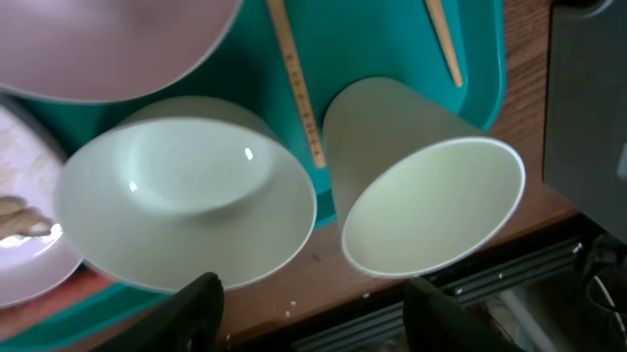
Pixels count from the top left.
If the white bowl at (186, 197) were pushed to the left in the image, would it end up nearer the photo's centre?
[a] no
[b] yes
a

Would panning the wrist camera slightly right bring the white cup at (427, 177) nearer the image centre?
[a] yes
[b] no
a

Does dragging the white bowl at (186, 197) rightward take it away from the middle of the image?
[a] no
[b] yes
a

